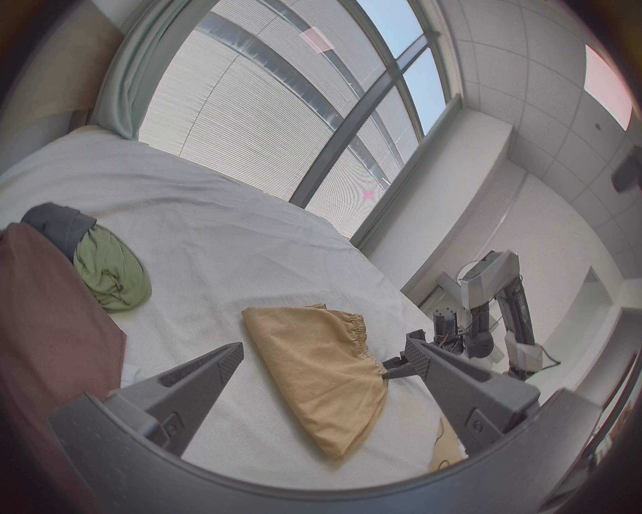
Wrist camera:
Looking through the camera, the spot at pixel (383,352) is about 41.4 cm away.
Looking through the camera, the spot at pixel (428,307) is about 223.9 cm away.
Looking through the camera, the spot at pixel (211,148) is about 85.2 cm away.
